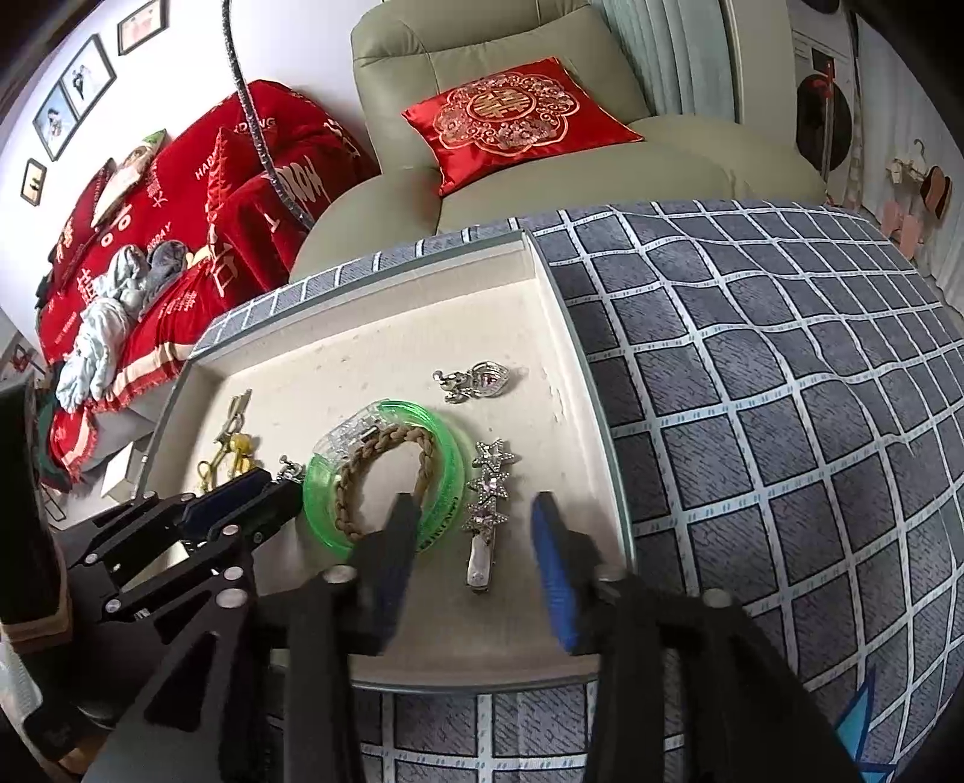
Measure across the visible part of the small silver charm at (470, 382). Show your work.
Actual span: about 3.3 cm
Opposite edges: (442, 388), (509, 375)
Apparent span = sqrt((509 - 442)^2 + (388 - 375)^2) = 68 px
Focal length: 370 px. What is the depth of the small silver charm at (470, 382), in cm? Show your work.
Distance from the camera = focal length * actual span / apparent span = 370 * 3.3 / 68 = 18.0 cm
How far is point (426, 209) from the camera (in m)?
0.556
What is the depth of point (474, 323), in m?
0.208
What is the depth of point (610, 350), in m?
0.173
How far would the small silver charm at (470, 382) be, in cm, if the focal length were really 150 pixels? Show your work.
Distance from the camera = focal length * actual span / apparent span = 150 * 3.3 / 68 = 7.3 cm
